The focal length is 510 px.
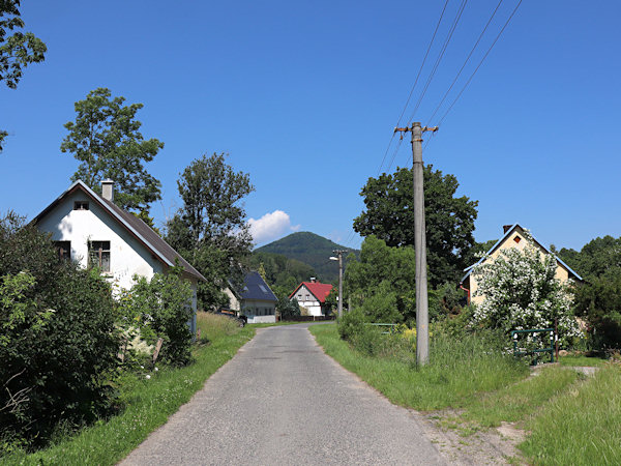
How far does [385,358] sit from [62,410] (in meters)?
11.2

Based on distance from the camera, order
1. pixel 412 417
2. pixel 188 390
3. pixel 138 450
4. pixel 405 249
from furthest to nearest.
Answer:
pixel 405 249
pixel 188 390
pixel 412 417
pixel 138 450

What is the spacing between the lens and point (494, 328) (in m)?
17.1

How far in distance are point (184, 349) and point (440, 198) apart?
3892 cm

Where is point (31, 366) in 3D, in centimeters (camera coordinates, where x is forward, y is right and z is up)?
(641, -349, -167)

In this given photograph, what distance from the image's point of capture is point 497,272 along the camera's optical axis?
1720 centimetres

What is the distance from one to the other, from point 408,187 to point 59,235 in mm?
35854

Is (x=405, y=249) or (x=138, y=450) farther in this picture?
(x=405, y=249)

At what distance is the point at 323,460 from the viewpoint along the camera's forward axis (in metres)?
6.37

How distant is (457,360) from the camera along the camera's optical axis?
12586mm

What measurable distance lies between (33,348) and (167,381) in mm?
6563

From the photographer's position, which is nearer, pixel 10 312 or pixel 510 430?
pixel 10 312

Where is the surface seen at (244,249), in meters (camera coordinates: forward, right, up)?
(46.72, -6.00, -1.47)

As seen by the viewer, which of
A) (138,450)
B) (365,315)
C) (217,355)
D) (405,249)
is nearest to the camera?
(138,450)

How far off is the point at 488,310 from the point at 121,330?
40.7ft

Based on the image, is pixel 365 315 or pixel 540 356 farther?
pixel 365 315

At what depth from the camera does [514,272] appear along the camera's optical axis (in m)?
16.7

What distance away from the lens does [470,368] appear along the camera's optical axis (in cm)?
1174

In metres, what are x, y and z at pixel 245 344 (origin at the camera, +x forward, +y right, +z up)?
(29.19, -3.69, -6.35)

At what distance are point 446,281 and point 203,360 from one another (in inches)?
1358

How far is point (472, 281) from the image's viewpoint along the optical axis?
3544cm

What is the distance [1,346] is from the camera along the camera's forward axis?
19.7 ft

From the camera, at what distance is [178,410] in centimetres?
973
